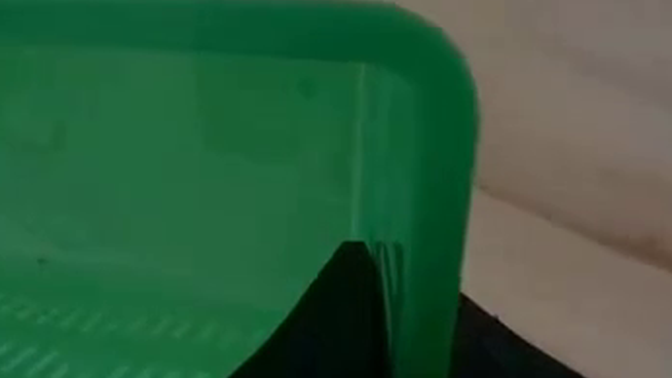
distance camera point (513, 295)

I'd say 30.5 centimetres.

Give me the direct distance from point (548, 375) to point (513, 295).

It's about 25.1 centimetres.

Can you tell how far point (635, 143) is from the camera?

Approximately 26.7 centimetres.

Report the point-to-point distance between point (635, 143) and point (589, 297).

They're about 7.5 centimetres apart.

